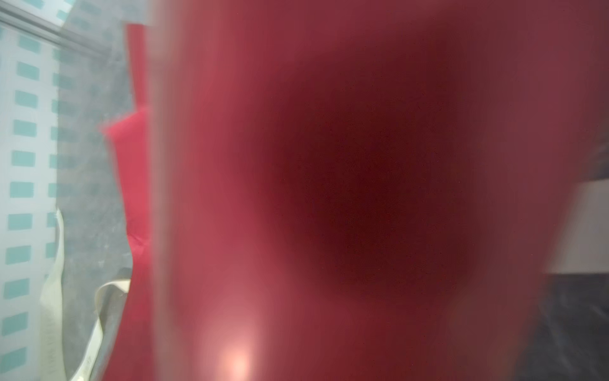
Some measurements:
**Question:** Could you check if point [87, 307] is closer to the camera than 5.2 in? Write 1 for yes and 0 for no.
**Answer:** 0

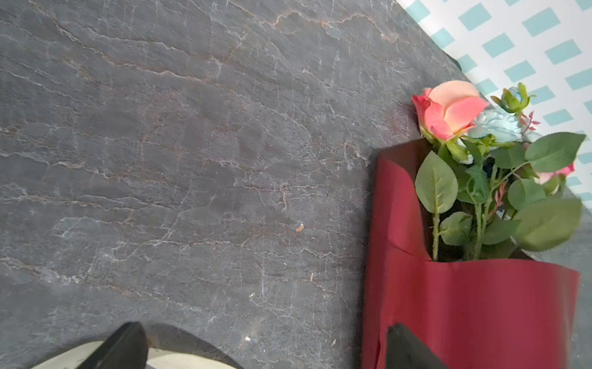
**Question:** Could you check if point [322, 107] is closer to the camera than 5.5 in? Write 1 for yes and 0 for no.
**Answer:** 0

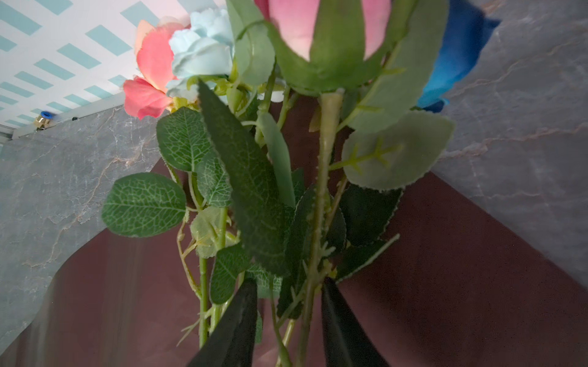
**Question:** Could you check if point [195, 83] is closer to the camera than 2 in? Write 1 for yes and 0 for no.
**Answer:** 0

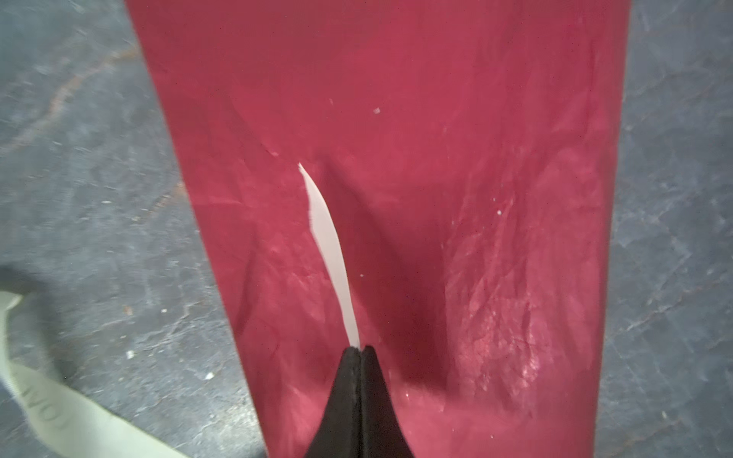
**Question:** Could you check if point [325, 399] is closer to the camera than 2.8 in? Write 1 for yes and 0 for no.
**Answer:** 0

